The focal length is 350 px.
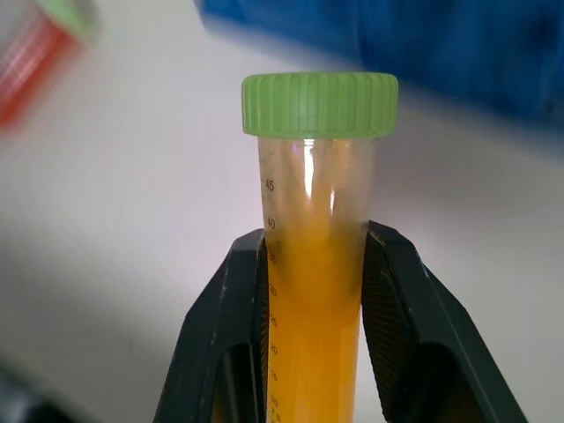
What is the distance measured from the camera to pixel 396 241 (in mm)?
78

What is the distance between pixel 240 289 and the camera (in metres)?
0.067

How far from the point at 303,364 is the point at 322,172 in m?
0.052

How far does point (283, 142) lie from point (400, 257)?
0.113 feet

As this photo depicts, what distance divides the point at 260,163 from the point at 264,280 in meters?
0.027

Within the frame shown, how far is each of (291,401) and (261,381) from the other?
0.137 ft

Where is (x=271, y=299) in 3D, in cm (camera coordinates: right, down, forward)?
(-0.1, 2.3, 8.9)

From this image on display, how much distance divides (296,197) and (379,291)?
0.027 meters

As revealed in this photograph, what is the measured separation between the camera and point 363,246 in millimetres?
83

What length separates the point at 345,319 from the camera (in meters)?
0.088

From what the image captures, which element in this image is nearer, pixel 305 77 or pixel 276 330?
pixel 305 77

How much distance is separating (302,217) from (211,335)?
31 mm

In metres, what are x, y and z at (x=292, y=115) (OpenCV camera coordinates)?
(0.003, -0.019, 0.070)

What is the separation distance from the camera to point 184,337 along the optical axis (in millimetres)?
61

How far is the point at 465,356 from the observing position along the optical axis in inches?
2.30

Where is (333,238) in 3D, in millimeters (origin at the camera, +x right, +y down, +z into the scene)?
(13, 6, 78)

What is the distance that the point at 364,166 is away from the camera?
77 millimetres

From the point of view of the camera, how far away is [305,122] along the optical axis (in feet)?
0.229

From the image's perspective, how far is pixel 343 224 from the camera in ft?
0.254

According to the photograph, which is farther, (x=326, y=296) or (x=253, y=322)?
(x=326, y=296)
